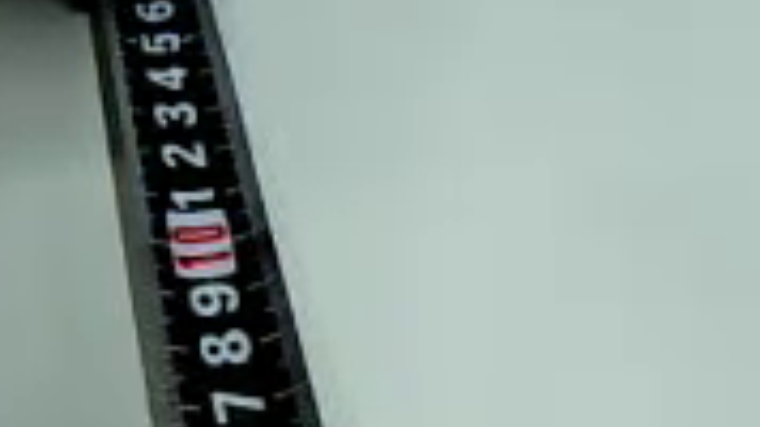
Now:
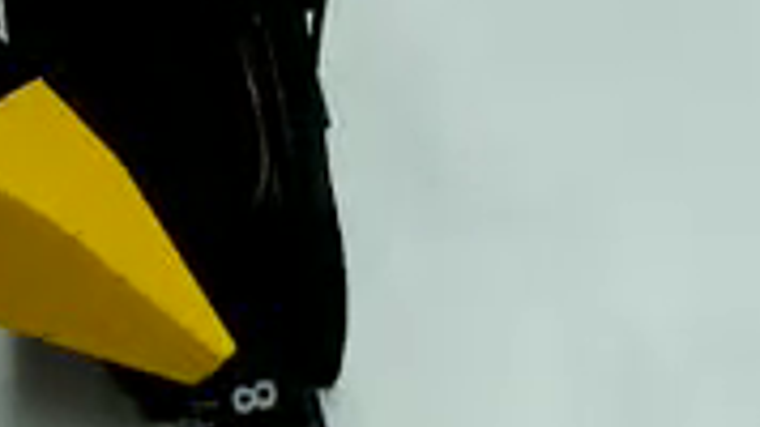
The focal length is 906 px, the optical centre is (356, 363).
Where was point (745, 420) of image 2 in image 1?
[575, 20]
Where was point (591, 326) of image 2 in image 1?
out of view
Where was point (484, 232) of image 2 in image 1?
out of view
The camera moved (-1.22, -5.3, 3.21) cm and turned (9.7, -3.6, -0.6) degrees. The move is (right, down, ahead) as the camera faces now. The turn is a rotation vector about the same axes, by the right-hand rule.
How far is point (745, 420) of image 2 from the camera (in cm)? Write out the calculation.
Same point in image 1: (575, 20)
Lens distortion: too large to triangulate
Depth by eye ~ 15.7 cm
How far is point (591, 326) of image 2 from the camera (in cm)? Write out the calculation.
Same point in image 1: out of view, so can't triangulate
Depth by eye ~ 17.0 cm
